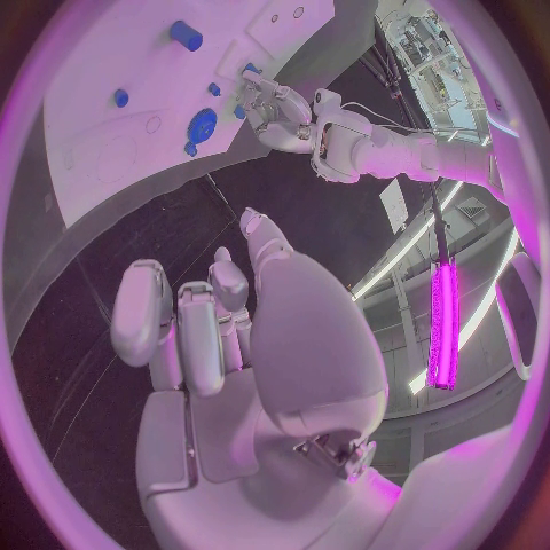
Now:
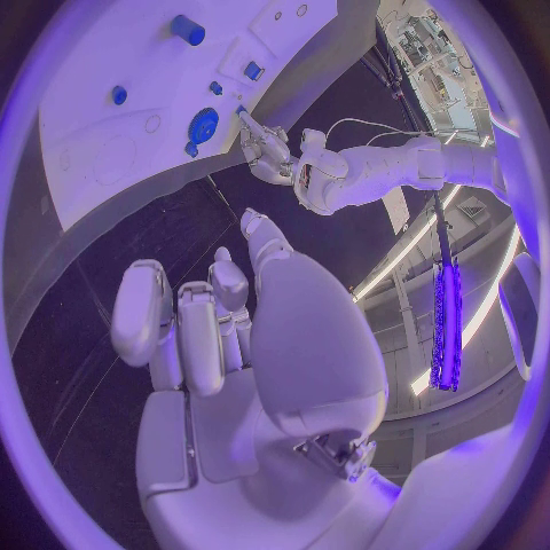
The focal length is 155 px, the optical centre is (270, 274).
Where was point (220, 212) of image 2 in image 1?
[219, 210]
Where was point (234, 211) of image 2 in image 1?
[233, 210]
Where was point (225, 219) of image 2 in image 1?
[224, 217]
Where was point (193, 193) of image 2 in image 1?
[192, 191]
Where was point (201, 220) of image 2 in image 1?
[200, 218]
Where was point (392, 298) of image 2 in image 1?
[391, 297]
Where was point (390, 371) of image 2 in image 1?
[388, 370]
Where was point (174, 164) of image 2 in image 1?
[174, 163]
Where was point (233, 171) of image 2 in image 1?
[232, 169]
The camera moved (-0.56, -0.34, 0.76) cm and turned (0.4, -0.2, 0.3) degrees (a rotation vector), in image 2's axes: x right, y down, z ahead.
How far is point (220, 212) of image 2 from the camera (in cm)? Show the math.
Same point in image 1: (219, 210)
Lens distortion: too large to triangulate
Depth by eye: about 103.4 cm
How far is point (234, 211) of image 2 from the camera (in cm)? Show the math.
Same point in image 1: (233, 210)
Lens distortion: too large to triangulate
Depth by eye: about 110.5 cm
